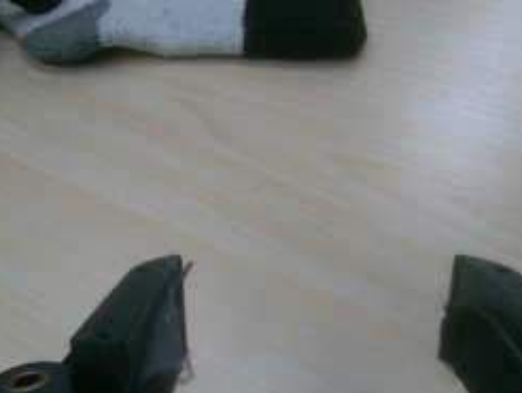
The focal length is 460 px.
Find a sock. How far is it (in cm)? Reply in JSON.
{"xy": [266, 28], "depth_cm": 24.2}
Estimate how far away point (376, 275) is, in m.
0.161
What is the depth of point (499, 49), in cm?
24.3
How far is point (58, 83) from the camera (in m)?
0.249
